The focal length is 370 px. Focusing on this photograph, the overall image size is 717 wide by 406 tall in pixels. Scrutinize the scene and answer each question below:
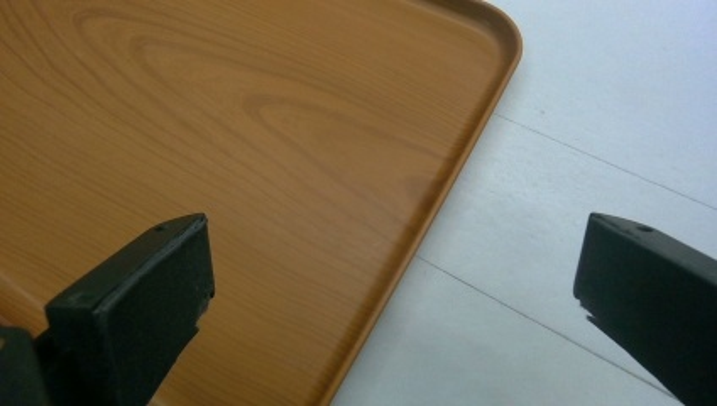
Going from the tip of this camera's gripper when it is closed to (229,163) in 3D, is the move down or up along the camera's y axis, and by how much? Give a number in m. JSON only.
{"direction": "up", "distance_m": 0.027}

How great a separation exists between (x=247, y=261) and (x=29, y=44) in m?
0.200

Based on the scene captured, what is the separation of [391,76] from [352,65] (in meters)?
0.024

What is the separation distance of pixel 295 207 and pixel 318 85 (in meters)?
0.075

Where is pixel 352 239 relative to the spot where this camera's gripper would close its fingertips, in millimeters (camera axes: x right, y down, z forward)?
(-11, 11, 63)

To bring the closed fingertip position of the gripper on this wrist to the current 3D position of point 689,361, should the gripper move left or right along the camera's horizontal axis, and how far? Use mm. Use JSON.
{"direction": "right", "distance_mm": 51}

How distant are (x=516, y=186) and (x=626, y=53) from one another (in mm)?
121

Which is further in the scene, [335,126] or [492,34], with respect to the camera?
[492,34]

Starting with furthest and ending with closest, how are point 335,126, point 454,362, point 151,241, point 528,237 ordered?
point 335,126 → point 528,237 → point 454,362 → point 151,241

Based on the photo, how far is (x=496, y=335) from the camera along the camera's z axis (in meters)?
0.161

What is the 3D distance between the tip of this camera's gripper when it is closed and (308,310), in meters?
0.072

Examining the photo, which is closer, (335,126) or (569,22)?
(335,126)

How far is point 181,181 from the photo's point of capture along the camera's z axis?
18.7 cm

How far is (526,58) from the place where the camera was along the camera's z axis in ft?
0.721

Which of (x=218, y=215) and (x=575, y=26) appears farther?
(x=575, y=26)

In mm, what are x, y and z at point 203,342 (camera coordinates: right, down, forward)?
(-66, 60, 158)

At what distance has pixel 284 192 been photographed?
0.185 meters

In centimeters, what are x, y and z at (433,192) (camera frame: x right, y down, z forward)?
(3.8, -0.5, 18.4)

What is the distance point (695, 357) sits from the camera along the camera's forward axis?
6.6 centimetres

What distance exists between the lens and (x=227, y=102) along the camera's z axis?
0.205 meters

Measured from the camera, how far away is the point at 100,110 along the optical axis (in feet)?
0.667

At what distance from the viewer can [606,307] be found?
85 mm

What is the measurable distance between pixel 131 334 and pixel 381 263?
0.121 m

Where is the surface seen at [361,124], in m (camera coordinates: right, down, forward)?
(0.002, -0.042, 0.199)

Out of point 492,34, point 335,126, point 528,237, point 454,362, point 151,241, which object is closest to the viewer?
point 151,241

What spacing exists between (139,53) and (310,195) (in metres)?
0.142

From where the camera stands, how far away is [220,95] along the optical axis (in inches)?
8.14
